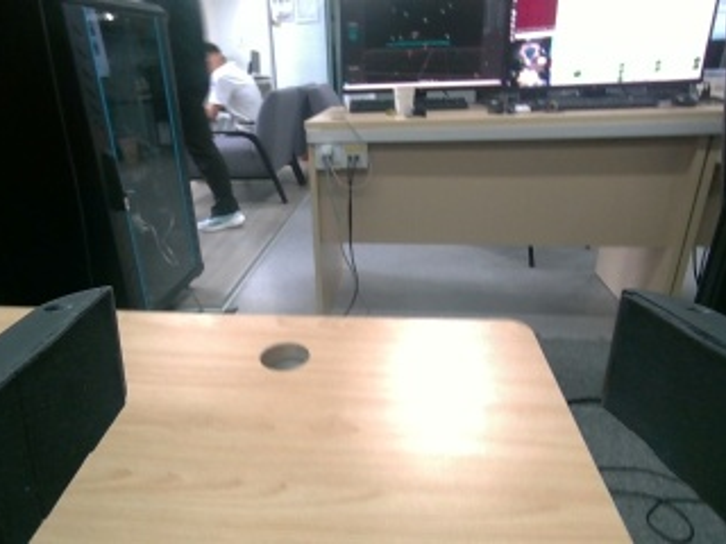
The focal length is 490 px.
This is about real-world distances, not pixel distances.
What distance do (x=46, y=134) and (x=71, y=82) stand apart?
0.513ft

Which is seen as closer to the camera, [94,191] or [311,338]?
[311,338]

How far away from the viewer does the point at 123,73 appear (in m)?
1.531

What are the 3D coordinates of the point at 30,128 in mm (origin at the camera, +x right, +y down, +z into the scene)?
(-888, -386, 1238)

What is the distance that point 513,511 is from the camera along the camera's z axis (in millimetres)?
325

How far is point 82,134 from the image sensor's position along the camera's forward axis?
4.319 ft

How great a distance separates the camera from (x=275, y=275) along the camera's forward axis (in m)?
2.283

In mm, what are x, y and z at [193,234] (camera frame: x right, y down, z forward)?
(-735, -162, 2086)

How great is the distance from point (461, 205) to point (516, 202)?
16.4 cm

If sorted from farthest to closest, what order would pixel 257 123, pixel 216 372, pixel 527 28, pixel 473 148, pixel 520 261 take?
pixel 257 123, pixel 520 261, pixel 527 28, pixel 473 148, pixel 216 372

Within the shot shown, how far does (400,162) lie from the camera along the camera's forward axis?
157.1 cm

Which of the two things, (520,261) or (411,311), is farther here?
(520,261)

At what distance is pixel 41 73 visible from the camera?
1183mm

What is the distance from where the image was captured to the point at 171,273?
6.222 feet

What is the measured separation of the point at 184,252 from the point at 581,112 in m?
1.536

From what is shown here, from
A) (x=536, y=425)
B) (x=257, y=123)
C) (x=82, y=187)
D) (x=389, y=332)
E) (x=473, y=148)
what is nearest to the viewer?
(x=536, y=425)

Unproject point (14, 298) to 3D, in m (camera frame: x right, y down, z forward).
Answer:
(-1.077, 0.081, 1.430)

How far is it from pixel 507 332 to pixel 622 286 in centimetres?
164.1

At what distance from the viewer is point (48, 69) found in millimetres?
1177

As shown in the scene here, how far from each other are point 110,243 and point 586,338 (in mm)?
1600

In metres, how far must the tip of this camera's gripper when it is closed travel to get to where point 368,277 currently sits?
2.122

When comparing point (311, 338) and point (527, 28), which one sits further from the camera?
point (527, 28)

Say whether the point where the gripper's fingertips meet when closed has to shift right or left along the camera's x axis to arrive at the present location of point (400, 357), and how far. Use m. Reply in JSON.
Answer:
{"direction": "right", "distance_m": 0.036}

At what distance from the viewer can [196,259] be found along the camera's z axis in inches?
83.12

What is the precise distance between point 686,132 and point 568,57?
0.539 meters

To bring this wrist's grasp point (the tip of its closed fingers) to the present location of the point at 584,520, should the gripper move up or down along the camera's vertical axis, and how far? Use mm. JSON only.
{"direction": "down", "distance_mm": 149}

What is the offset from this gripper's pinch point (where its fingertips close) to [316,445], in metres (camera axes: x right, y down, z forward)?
(-0.035, 0.127, 0.265)
